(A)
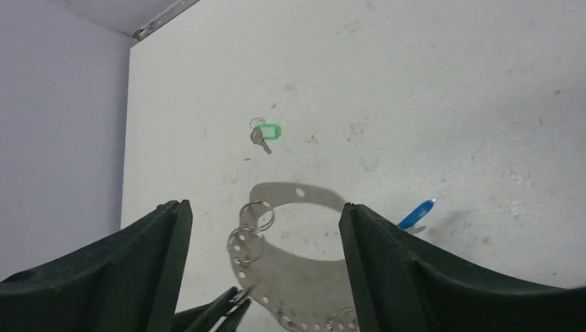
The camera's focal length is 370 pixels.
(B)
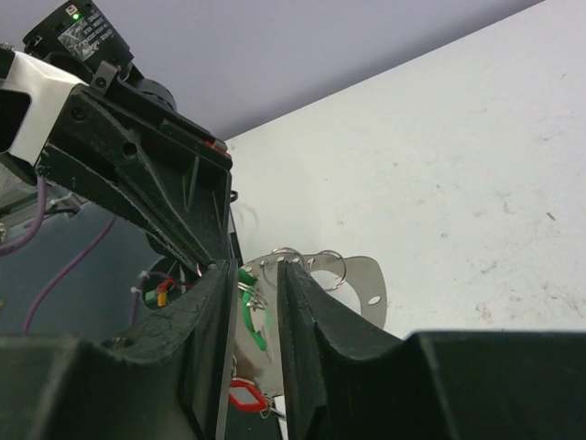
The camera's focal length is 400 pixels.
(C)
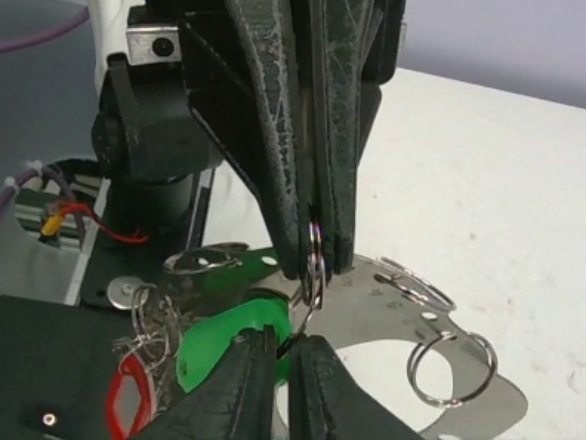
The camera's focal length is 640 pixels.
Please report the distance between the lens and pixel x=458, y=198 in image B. Maybe 19.6 inches.
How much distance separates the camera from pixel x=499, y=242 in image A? Pixel x=499, y=242 in image A sits about 14.1 inches away.
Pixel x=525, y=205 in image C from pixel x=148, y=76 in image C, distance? Close to 15.6 inches.
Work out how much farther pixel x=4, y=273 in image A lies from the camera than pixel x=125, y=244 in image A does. Close to 20.7 inches.
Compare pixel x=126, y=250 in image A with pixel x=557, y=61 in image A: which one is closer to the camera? The closer one is pixel x=126, y=250 in image A.
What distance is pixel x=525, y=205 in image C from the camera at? The depth is 25.0 inches.
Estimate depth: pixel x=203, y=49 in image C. It's roughly 6.6 inches from the lens.
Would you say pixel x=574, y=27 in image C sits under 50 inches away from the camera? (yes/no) Yes
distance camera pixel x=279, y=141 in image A I'd estimate 21.5 inches.
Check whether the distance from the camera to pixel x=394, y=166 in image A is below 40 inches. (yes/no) Yes
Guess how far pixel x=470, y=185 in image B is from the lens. 19.9 inches or so.
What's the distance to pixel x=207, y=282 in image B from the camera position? It's roughly 4.5 inches from the lens.
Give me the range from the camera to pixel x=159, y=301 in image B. Roughly 19.9 inches.
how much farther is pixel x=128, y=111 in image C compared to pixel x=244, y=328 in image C That's about 10.2 inches.
